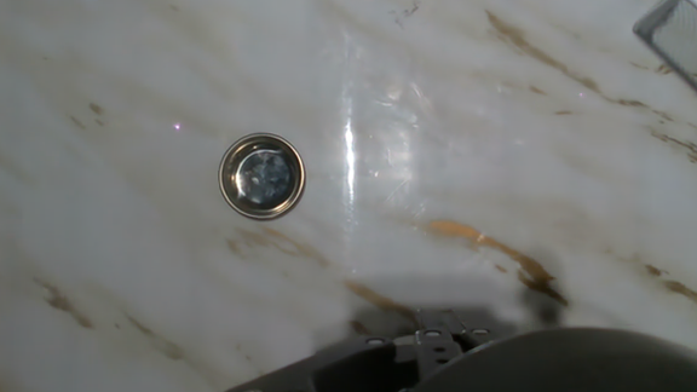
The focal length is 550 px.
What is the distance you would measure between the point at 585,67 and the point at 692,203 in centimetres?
12.1

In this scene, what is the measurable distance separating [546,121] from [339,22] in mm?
165

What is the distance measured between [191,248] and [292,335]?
9.6cm

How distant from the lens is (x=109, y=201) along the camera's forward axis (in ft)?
1.316

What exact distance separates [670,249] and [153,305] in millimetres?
368

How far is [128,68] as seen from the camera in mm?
406

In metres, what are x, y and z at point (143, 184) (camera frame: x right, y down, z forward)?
(-0.150, -0.008, 0.401)

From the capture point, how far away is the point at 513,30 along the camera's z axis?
1.298ft

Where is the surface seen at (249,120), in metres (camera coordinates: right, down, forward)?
(-0.072, -0.055, 0.400)

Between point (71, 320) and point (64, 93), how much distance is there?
0.167 meters

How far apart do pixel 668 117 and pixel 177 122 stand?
0.351m

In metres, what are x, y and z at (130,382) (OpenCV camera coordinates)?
(-0.157, 0.135, 0.394)

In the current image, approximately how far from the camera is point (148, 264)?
39.8 centimetres

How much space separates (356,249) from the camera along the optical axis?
392mm

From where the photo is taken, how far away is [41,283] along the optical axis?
400 mm

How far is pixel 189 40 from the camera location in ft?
1.330

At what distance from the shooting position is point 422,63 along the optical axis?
0.397 m

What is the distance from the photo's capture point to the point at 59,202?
40.3cm
